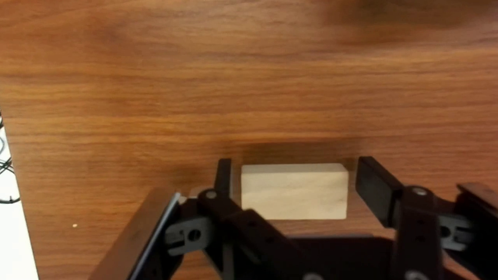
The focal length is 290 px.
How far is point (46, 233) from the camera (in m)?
0.192
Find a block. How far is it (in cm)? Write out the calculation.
Pixel: (293, 191)
Edges: (241, 192), (347, 191)
Size in pixels = √((347 - 241)² + (192 - 191)²) = 106 px
Physical size ≈ 5.9 cm
Distance = focal length · physical size / size in pixels = 290 · 5.9 / 106 = 16.1 cm
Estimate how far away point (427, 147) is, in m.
0.170
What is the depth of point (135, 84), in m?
0.168
